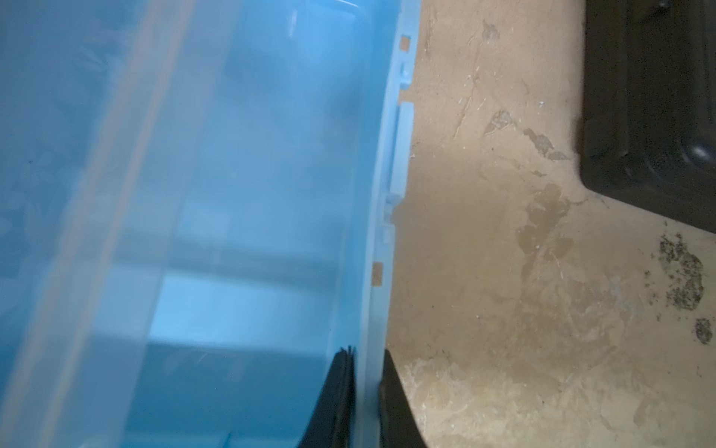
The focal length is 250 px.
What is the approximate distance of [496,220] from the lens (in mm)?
177

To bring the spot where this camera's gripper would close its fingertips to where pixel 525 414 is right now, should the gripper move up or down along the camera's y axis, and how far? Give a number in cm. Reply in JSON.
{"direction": "down", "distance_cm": 6.3}

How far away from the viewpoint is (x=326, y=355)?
14.3 cm

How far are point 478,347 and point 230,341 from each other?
14.9 cm

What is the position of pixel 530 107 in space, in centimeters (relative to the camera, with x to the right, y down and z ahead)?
(13.8, -8.5, 19.8)

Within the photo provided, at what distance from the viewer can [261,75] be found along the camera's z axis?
15.2 cm

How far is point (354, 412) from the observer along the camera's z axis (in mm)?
73

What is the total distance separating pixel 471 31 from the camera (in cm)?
19.7

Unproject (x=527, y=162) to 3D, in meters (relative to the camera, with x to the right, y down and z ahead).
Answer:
(0.129, -0.042, 0.189)

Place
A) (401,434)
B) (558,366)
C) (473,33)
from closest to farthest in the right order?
(401,434) < (558,366) < (473,33)

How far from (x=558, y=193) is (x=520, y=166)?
1.46 inches

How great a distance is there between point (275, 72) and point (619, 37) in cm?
25.0

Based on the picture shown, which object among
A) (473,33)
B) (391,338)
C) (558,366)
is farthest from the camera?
(473,33)

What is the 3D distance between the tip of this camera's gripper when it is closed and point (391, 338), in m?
0.060

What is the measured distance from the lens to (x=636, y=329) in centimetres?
18.8

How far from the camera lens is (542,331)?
171mm

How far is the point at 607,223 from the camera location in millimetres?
197

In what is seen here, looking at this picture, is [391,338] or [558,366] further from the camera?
[558,366]

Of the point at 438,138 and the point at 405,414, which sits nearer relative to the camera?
the point at 405,414

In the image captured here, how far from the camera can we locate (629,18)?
7.17 inches

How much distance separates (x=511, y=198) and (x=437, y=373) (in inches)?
4.84

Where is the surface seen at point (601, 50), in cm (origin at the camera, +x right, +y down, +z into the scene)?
(19.5, -12.8, 19.9)

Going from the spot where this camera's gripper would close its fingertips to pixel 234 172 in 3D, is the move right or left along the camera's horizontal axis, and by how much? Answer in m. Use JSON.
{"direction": "left", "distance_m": 0.071}

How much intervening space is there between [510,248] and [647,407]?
0.148 meters

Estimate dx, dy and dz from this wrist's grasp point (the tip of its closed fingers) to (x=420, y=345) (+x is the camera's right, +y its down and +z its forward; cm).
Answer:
(3.8, 1.8, 5.8)

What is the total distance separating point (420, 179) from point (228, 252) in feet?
0.412

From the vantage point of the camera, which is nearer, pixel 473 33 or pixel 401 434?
pixel 401 434
